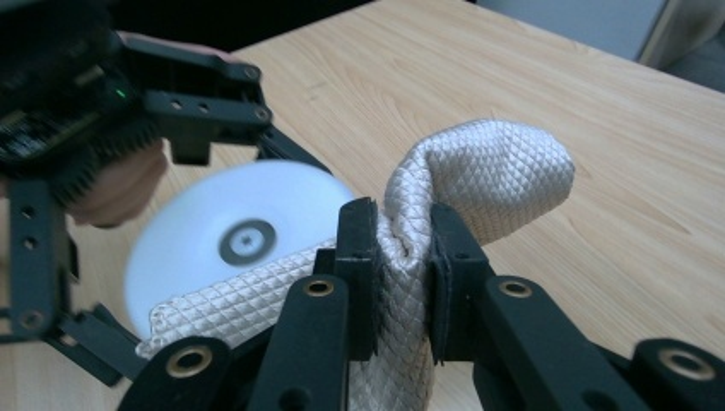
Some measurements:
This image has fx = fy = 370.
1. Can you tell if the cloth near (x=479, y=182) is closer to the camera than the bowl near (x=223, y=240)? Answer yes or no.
Yes.
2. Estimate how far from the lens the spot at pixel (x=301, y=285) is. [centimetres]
6.9
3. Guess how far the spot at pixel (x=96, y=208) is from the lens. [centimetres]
15.3
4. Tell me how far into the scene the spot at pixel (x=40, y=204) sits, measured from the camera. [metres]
0.115
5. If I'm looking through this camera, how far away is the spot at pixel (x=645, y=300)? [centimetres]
21.9
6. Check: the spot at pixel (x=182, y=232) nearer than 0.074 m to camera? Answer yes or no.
No.
